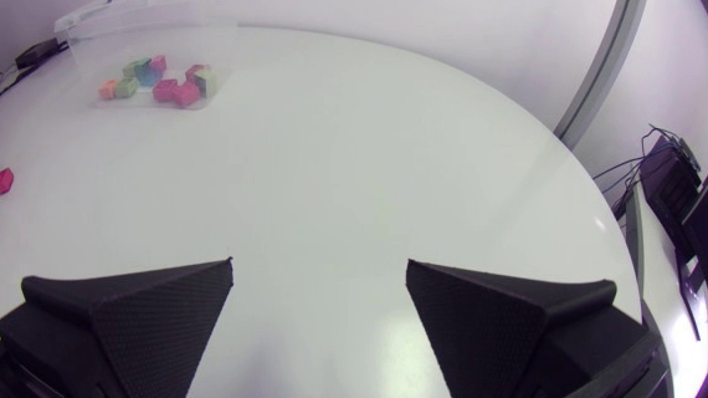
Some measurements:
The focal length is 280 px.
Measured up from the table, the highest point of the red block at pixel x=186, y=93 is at 4 cm.
